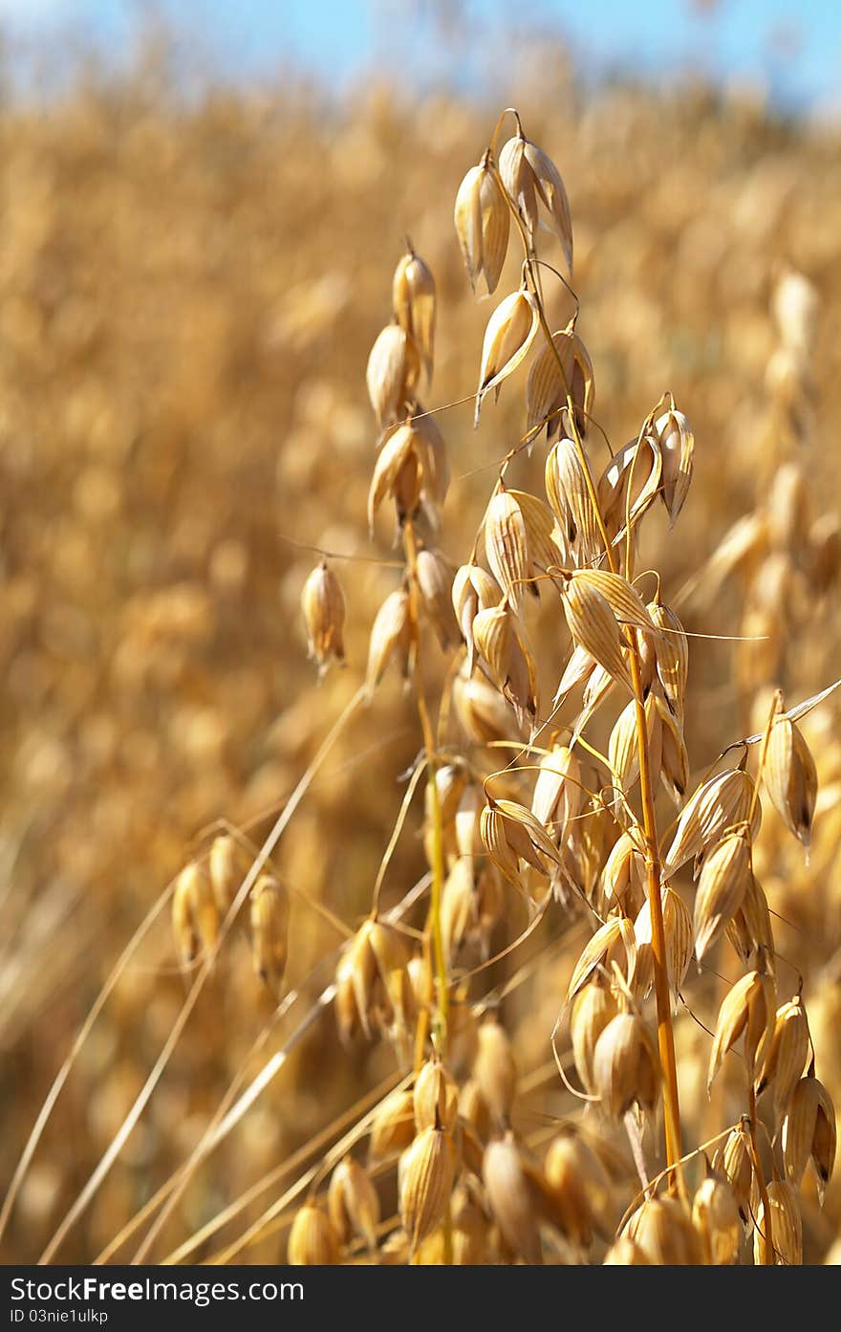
the seed husk located at column 482, row 226 camera depth (centimetres):
31.2
estimated width of the seed husk located at column 482, row 226 (centimetres):
0.9
the seed husk located at column 482, row 226 maximum length (centimetres):
2.4
